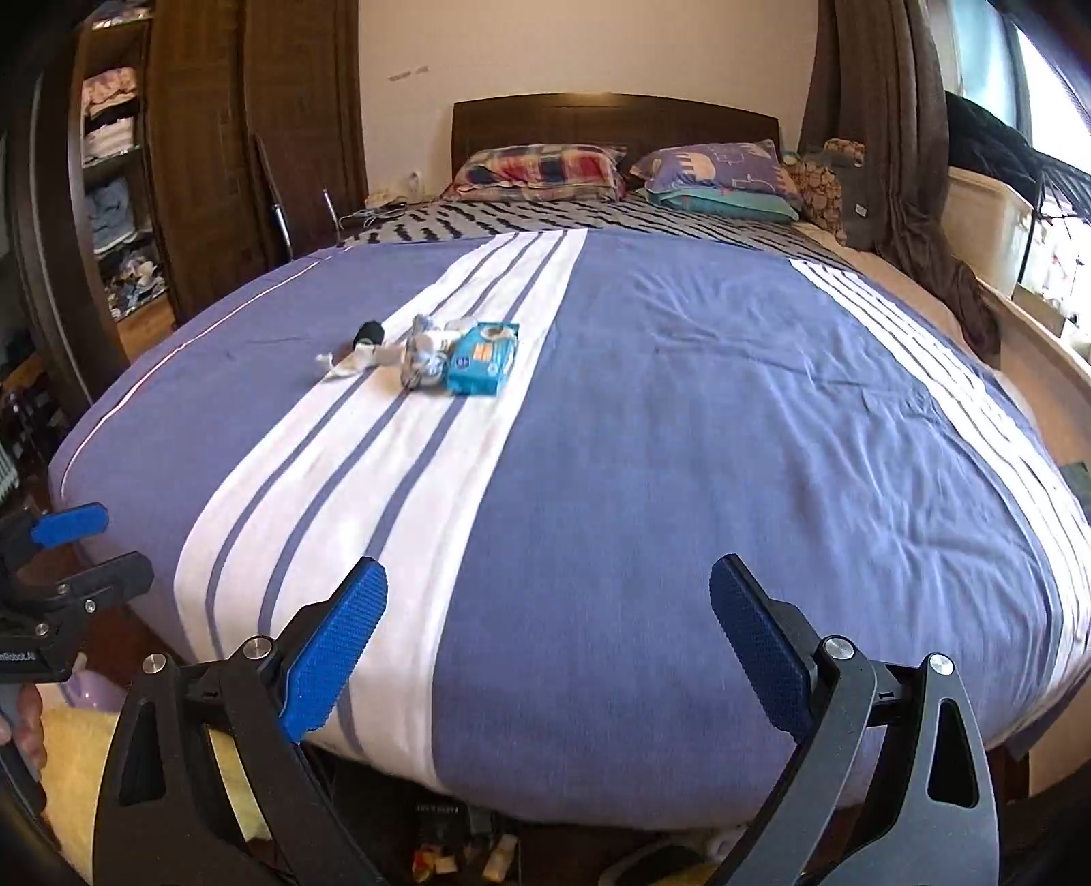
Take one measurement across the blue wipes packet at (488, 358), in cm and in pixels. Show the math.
True size ~ 5.0 cm
Edges: (450, 352), (514, 363)
Size in the image = sqrt((514 - 450)**2 + (363 - 352)**2) = 65 px
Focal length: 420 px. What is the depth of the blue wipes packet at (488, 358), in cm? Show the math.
Depth = focal length * true size / size in the image = 420 * 5.0 / 65 = 32.3 cm
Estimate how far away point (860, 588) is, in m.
0.160
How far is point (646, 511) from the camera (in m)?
0.208
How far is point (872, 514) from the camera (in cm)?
19.8
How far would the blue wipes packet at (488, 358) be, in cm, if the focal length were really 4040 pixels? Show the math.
Depth = focal length * true size / size in the image = 4040 * 5.0 / 65 = 310.8 cm
